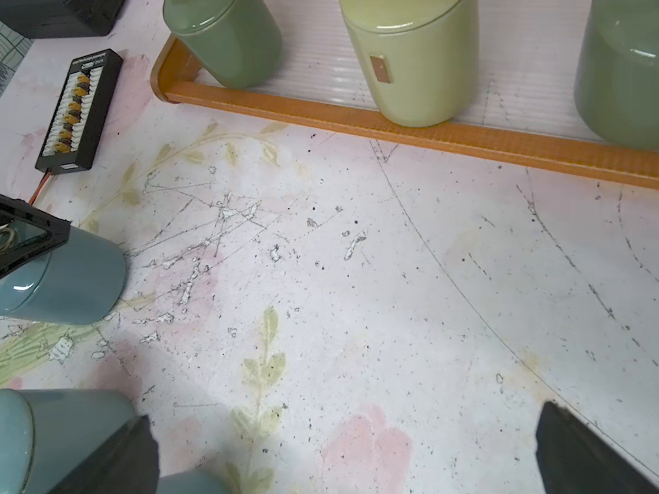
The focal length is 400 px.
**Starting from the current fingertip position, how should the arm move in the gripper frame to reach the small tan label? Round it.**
Right by 0.02 metres, up by 0.06 metres, forward by 0.19 metres

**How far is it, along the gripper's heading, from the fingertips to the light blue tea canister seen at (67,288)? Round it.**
0.19 metres

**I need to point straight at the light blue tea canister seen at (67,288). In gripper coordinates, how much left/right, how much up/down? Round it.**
Left by 0.22 metres, down by 0.11 metres

